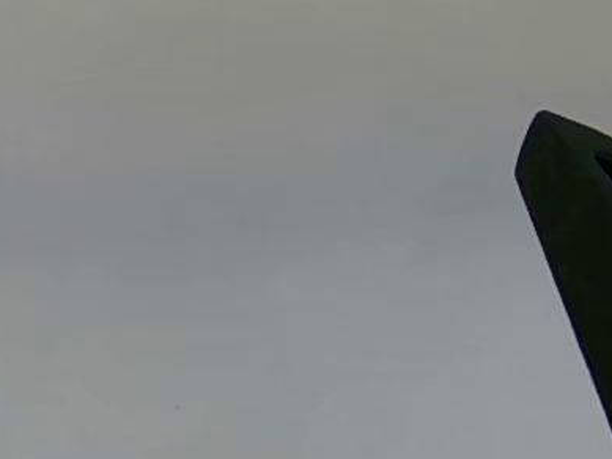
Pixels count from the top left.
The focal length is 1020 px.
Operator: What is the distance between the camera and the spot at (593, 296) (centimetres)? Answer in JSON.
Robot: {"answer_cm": 11.9}
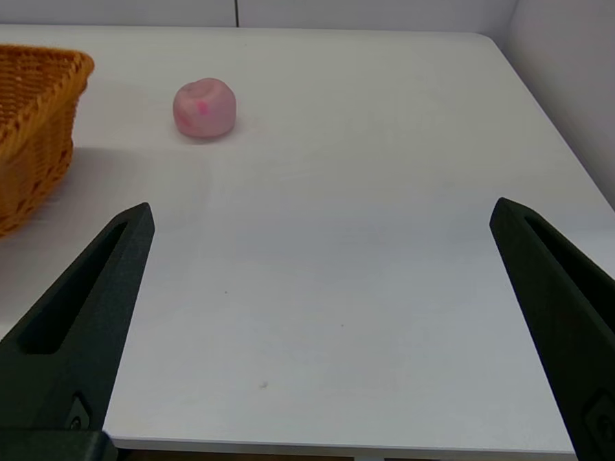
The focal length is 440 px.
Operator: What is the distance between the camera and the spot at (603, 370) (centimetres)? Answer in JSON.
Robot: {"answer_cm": 8.1}
